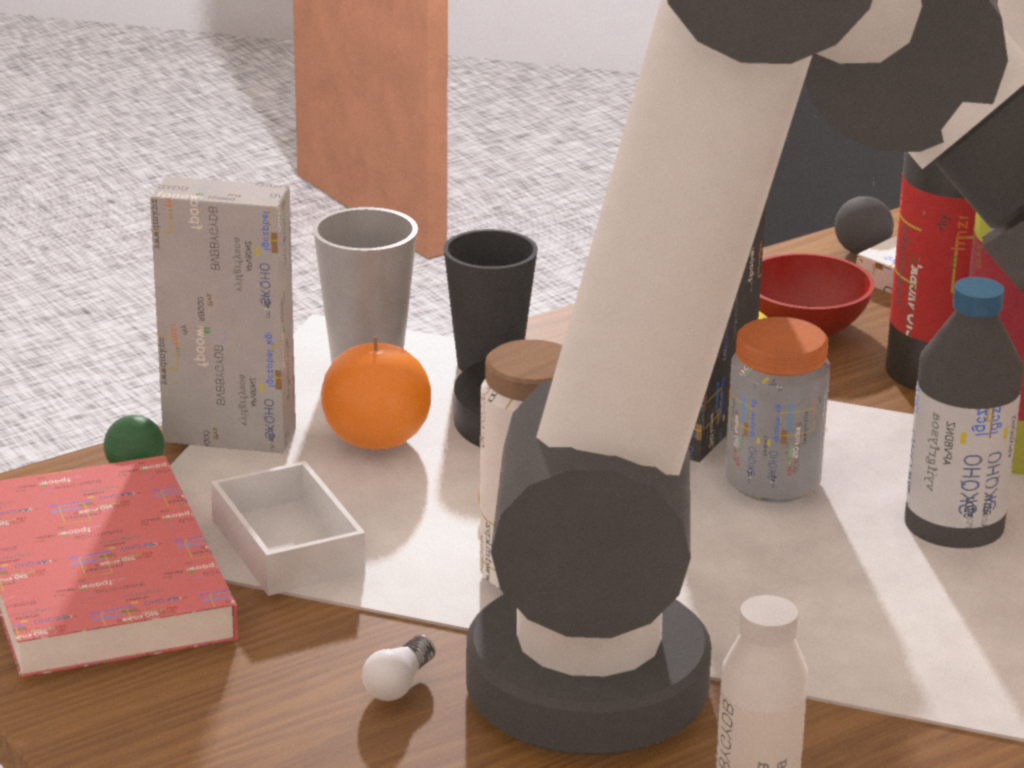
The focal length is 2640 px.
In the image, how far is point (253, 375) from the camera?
173.2 cm

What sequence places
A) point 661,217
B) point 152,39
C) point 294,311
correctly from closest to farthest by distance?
point 661,217, point 294,311, point 152,39

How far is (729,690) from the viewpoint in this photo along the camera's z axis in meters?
1.383

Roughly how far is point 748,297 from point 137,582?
0.463 m

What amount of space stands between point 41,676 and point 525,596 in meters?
0.301

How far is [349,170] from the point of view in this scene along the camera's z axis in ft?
13.864

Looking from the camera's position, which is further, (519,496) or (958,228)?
(958,228)

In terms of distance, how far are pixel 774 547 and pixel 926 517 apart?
0.321 feet

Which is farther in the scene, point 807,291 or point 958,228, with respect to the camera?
point 807,291

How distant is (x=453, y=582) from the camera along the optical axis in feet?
5.301

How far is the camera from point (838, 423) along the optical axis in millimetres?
1805

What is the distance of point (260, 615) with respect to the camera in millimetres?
1584

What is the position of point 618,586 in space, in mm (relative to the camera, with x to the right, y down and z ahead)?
(57, 109, 1416)

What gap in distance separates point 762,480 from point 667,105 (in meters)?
0.438

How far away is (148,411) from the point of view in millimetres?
3642

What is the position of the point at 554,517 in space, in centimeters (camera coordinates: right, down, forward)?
(2.3, 7.1, 139.9)

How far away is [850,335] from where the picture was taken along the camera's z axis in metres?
1.930

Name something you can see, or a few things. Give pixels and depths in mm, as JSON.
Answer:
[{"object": "bottle", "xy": [965, 423], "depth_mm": 1619}, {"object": "ball", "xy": [133, 439], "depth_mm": 1703}]
